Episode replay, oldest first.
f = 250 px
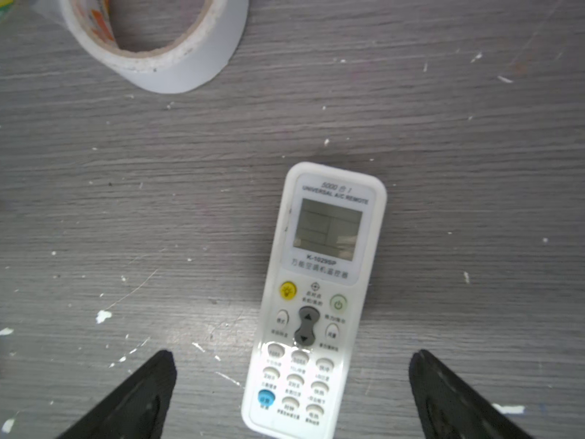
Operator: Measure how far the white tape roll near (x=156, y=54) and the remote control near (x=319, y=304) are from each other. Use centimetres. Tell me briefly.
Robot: Roughly 13.8 cm.
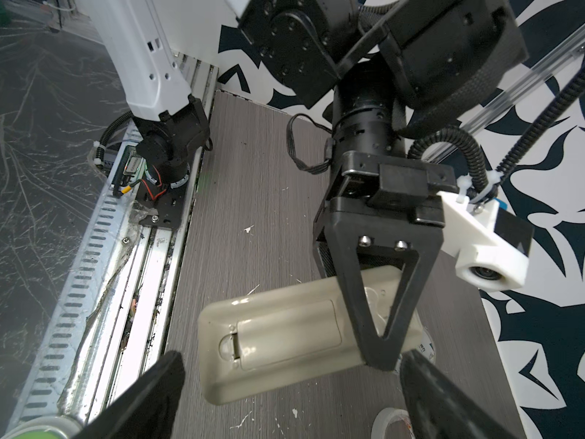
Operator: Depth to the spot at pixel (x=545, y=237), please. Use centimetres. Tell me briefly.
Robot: It's about 55.5 cm away.
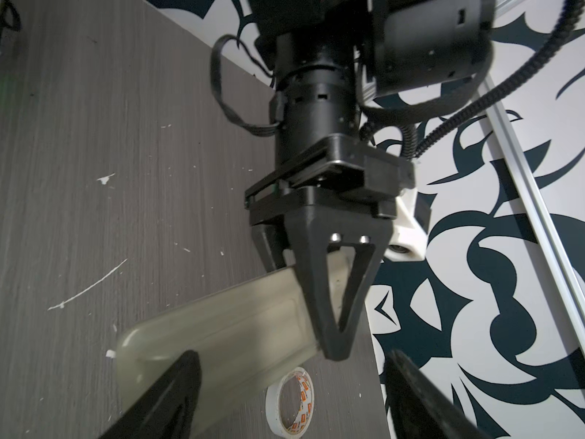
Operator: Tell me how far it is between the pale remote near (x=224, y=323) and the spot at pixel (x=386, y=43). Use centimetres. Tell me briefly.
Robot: Approximately 16.1 cm.
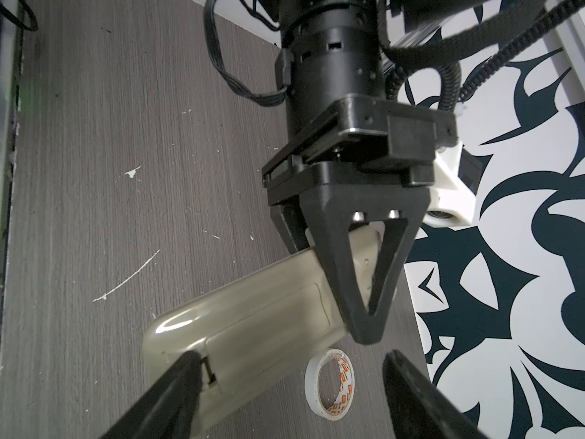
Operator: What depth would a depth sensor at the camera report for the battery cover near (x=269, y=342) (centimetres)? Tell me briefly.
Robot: 10.9 cm from the camera.
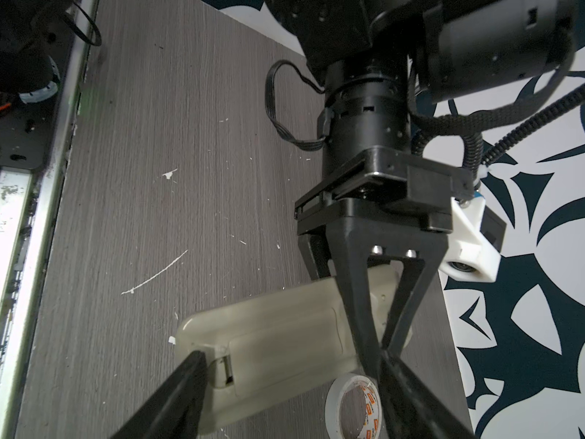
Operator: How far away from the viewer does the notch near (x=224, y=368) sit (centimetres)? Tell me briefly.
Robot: Close to 10.8 cm.
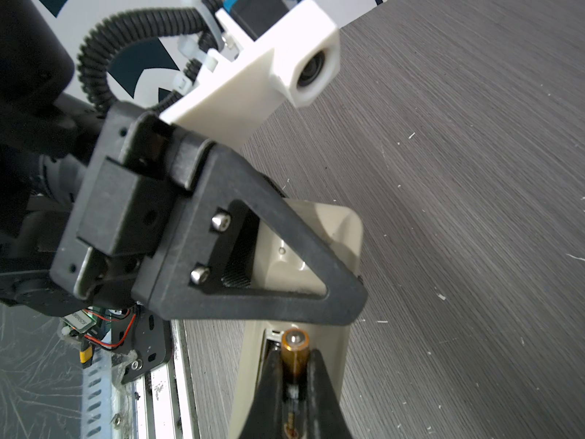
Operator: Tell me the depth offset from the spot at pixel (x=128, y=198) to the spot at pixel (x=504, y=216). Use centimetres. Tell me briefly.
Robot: Estimated 15.8 cm.
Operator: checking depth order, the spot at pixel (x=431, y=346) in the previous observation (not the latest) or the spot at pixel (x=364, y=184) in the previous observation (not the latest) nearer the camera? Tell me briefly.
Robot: Looks like the spot at pixel (x=364, y=184) in the previous observation (not the latest).
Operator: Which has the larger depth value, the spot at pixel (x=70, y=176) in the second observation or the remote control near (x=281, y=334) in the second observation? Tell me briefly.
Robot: The spot at pixel (x=70, y=176) in the second observation is further.
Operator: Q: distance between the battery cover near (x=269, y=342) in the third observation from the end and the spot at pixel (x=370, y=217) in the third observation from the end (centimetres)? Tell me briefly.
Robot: roughly 6.9 cm
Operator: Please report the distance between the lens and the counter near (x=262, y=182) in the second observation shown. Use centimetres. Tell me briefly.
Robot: That's 51.5 cm.
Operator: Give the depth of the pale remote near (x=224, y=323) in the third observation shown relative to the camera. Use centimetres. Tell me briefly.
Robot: About 10.9 cm from the camera.
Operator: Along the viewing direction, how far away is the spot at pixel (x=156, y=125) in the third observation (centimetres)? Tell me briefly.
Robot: It's about 38.0 cm away.
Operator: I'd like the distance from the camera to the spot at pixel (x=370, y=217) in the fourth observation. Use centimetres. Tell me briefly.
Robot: Looks like 11.3 cm.
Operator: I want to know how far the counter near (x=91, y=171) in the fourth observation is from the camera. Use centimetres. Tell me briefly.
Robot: About 28.7 cm.
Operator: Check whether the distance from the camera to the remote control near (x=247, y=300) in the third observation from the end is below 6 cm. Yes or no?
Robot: no
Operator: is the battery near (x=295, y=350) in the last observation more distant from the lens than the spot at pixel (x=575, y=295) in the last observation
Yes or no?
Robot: no
